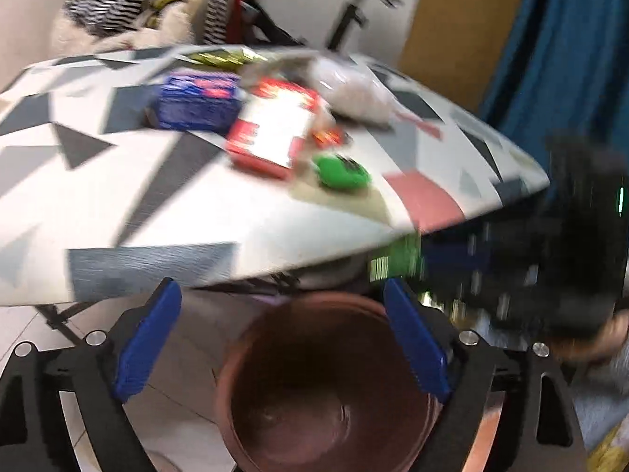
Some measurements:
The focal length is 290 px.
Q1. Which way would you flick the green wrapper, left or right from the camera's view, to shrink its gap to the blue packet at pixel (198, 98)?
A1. Left

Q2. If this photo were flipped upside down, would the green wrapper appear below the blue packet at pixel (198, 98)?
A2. No

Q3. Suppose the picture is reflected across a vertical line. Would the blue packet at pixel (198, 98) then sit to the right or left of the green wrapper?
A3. Right

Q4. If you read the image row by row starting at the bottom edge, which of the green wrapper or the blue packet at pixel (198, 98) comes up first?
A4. The green wrapper

